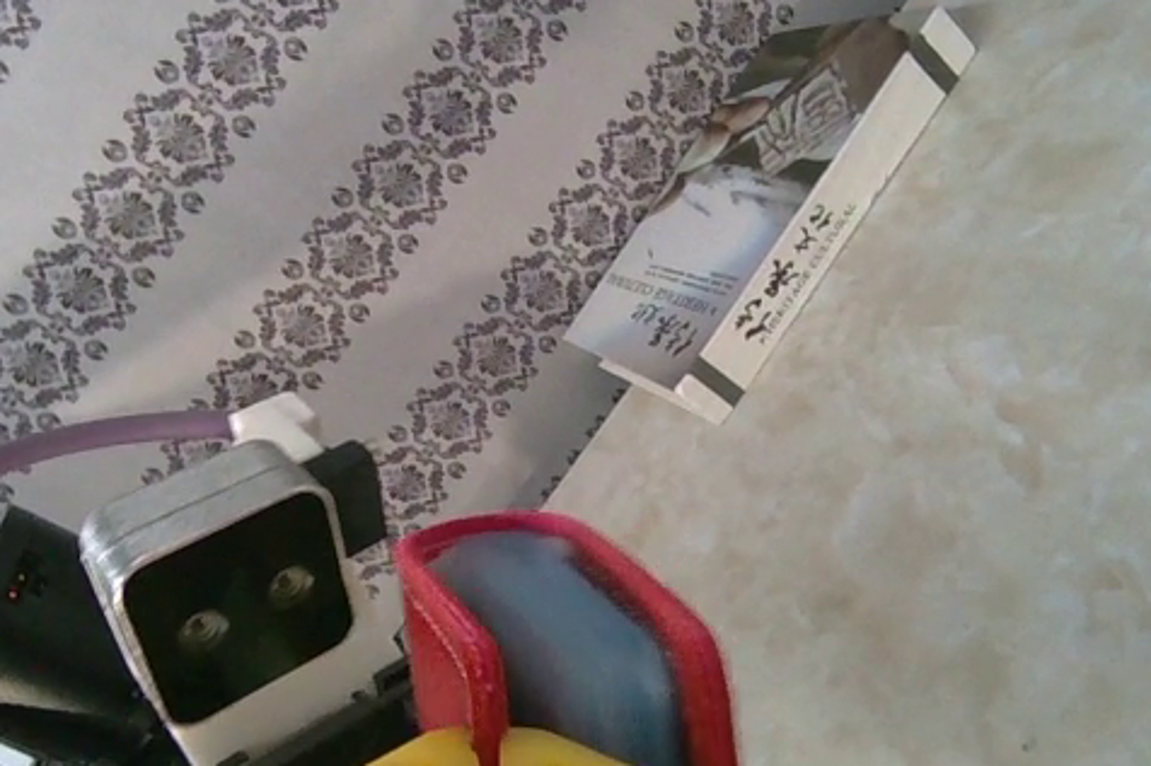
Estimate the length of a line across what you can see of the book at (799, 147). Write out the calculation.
Physical size: about 27.3 cm
Edge pixels: (638, 385), (888, 17)
Size in pixels = sqrt((888 - 638)^2 + (385 - 17)^2) = 445 px
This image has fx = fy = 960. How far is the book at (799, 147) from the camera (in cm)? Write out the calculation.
Depth = focal length * physical size / size in pixels = 960 * 27.3 / 445 = 58.9 cm
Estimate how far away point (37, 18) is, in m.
0.563
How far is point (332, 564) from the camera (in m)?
0.189
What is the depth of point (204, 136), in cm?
60.9
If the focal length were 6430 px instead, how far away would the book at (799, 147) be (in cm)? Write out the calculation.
Depth = focal length * physical size / size in pixels = 6430 * 27.3 / 445 = 394.5 cm
